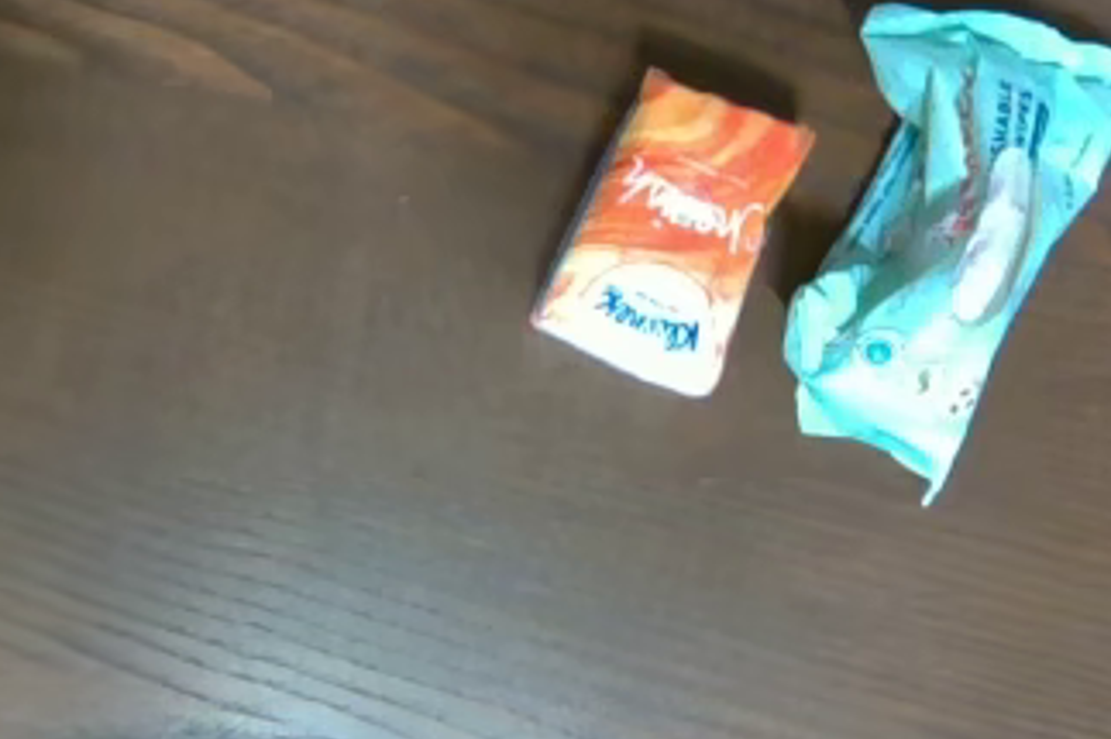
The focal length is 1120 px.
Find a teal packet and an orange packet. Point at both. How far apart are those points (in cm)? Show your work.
Teal packet: at (1012, 97), depth ≈ 26.9 cm
Orange packet: at (644, 293), depth ≈ 28.8 cm
Difference across the image ≈ 9.7 cm
Depth difference = 28.8 − 26.9 = 1.9 cm
Distance = √(difference across the image² + depth difference²) = √(9.7² + 1.9²) = 9.9 cm
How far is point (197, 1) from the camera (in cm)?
33.1
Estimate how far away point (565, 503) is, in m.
0.32
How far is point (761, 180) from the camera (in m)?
0.28
